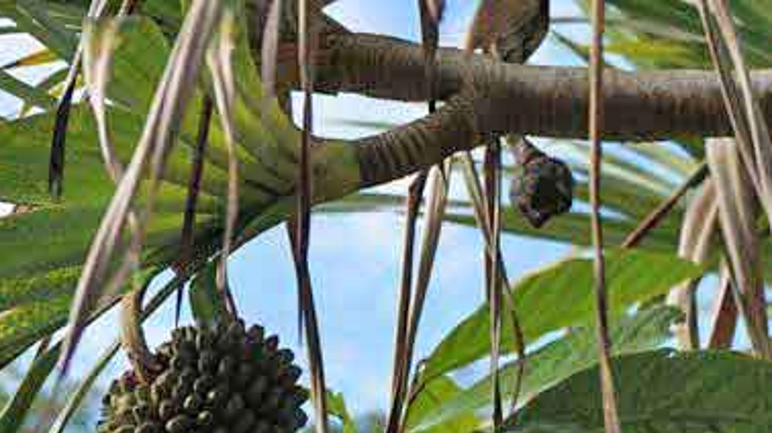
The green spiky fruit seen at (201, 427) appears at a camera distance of 66.2 in.
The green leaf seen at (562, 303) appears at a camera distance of 78.8 in.
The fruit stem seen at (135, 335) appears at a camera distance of 67.0 in.
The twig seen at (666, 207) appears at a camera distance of 98.0 in.
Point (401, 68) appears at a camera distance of 69.1 in.
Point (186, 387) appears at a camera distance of 66.7 in.
